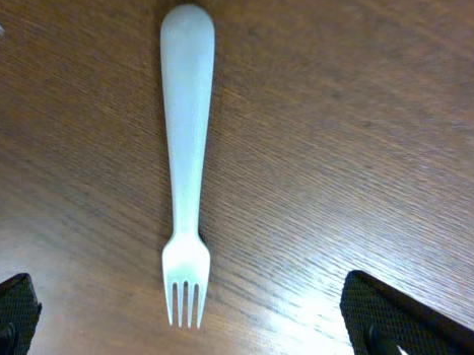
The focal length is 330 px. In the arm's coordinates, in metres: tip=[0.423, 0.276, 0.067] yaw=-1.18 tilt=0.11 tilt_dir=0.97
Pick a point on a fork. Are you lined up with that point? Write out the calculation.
Fork: at (188, 28)
Spot straight below the gripper: (200, 191)
Error right in the image ≈ -0.007 m
Error up in the image ≈ 0.073 m
Image right, in the arm's axes = (cos(yaw), sin(yaw)) = (cos(-1.18), sin(-1.18)) = (0.381, -0.925)
Image up, in the arm's axes = (-sin(yaw), cos(yaw)) = (0.925, 0.381)
Move = error right × image right + error up × image up = -0.007 × (0.381, -0.925) + 0.073 × (0.925, 0.381) = (0.065, 0.034) m
New position = tip + move = (0.423, 0.276) + (0.065, 0.034) = (0.488, 0.310) m
Length of the move = √(0.065² + 0.034²) = 0.073 m
Lined up (within 0.02 m)? 0.073 ≥ 0.02, so no
